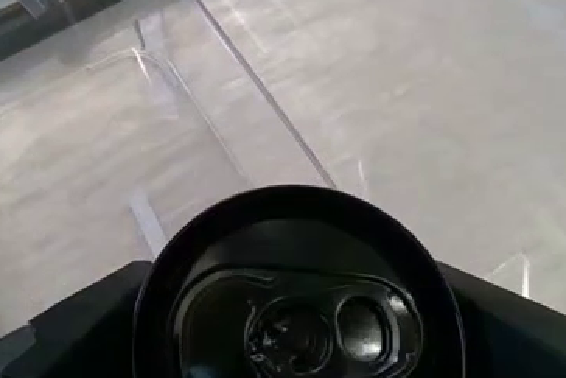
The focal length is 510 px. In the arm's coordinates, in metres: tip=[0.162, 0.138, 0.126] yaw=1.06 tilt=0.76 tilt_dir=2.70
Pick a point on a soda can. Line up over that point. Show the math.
Soda can: pixel (299, 325)
Spot straight below the gripper: (294, 286)
Error right in the image ≈ 0.000 m
Error up in the image ≈ -0.012 m
Image right, in the arm's axes = (cos(yaw), sin(yaw)) = (cos(1.06), sin(1.06)) = (0.489, 0.872)
Image up, in the arm's axes = (-sin(yaw), cos(yaw)) = (-0.872, 0.489)
Move = error right * image right + error up * image up = 0.000 * (0.489, 0.872) + (-0.012) * (-0.872, 0.489) = (0.010, -0.006) m
Goal = tip + move = (0.162, 0.138) + (0.010, -0.006) = (0.172, 0.132) m
Distance to move = sqrt(0.010^2 + (-0.006)^2) = 0.012 m
Lined up already (within 0.02 m)? 0.012 < 0.02, so yes
